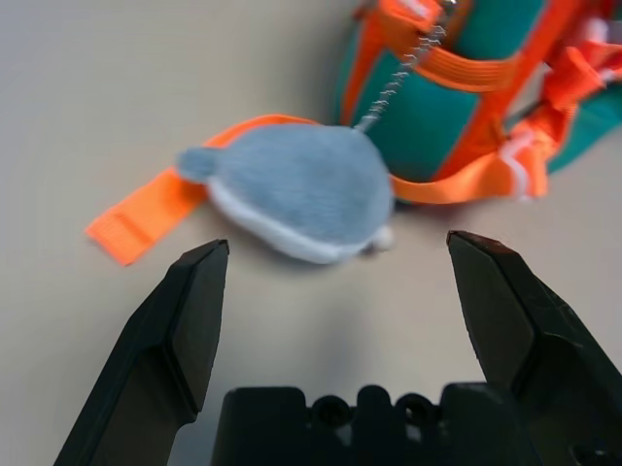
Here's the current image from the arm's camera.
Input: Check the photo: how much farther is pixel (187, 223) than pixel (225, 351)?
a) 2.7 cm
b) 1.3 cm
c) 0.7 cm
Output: a
